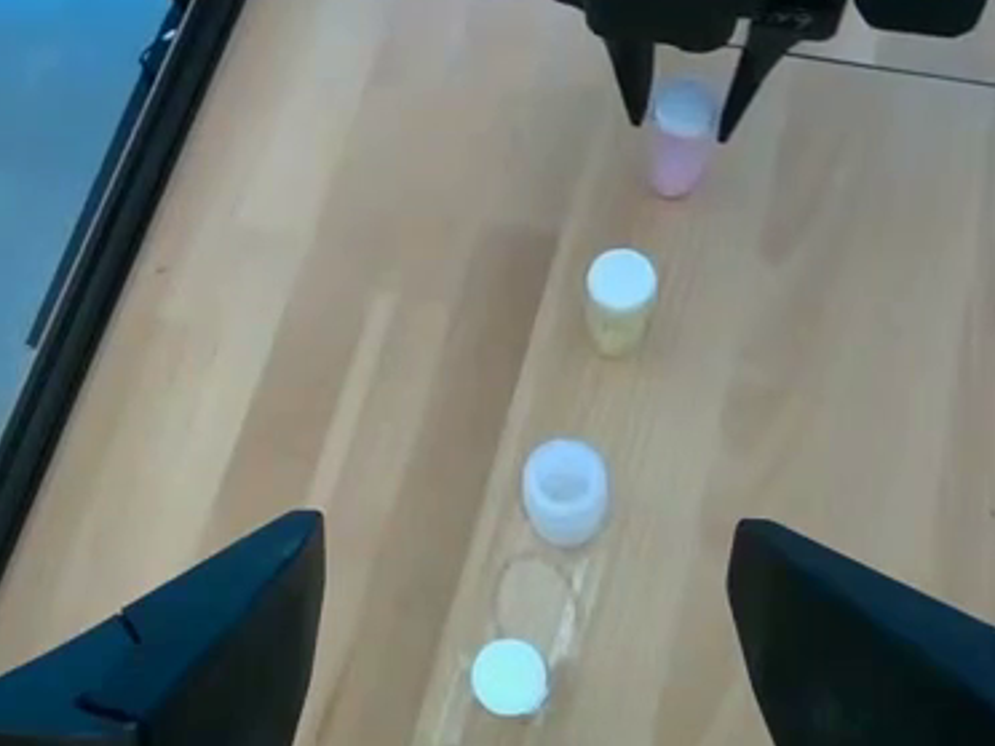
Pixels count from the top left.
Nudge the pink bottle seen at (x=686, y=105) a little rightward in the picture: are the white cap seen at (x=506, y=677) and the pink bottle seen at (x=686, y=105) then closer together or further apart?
further apart
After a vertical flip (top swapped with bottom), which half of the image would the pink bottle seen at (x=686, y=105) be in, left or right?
right
